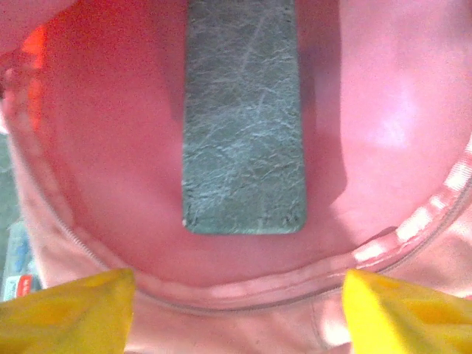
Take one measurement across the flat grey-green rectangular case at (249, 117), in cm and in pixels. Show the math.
Physical size: about 6.3 cm
Endpoints: (184, 117), (300, 117)
Size in pixels = 300 - 184 = 116 px
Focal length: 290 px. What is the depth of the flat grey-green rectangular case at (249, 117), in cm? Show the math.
Distance from the camera = focal length * physical size / size in pixels = 290 * 6.3 / 116 = 15.8 cm
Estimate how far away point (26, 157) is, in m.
0.17
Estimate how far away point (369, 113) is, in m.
0.16
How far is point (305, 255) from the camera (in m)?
0.15
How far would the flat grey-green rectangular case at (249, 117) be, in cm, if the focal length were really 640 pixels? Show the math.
Distance from the camera = focal length * physical size / size in pixels = 640 * 6.3 / 116 = 34.8 cm
